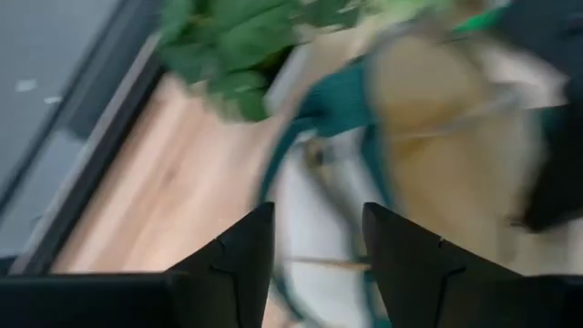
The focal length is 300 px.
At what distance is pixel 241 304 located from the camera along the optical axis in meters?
0.065

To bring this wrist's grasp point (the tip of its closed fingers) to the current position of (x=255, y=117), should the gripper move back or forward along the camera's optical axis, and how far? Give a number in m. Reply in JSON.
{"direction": "forward", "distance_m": 0.099}

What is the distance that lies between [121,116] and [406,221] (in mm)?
321

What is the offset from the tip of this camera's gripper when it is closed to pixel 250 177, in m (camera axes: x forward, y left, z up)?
(0.191, 0.055, 0.008)

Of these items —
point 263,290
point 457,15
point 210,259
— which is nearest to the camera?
point 210,259

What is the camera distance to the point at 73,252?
1.033ft

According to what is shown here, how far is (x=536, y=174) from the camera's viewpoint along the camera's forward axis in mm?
151

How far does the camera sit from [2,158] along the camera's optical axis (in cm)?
39.0

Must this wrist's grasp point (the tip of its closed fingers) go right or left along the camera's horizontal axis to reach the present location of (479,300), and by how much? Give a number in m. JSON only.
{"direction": "right", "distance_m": 0.021}

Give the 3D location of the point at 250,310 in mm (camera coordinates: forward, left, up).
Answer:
(73, 11, -36)

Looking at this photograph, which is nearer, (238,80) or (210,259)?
(210,259)

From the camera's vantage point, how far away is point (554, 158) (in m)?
0.142

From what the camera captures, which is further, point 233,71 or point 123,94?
point 123,94

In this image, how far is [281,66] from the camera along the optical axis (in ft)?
0.787

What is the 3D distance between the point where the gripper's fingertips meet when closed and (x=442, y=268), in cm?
5.3

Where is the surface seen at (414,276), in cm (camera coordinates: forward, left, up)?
(6.9, -2.9, -2.6)

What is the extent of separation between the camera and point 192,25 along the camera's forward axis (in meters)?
0.193

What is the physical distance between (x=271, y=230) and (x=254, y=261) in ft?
0.076

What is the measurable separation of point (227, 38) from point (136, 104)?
0.602 ft

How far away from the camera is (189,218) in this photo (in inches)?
11.94

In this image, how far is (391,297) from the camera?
0.273 feet

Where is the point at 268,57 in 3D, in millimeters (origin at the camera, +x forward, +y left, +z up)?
(191, 17, 70)

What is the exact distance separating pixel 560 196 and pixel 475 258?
0.119 metres

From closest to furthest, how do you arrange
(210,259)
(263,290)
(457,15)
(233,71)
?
(210,259) < (263,290) < (233,71) < (457,15)

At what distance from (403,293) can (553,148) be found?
125 mm

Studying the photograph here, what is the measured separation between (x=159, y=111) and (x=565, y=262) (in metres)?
0.411

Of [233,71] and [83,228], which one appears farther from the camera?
[83,228]
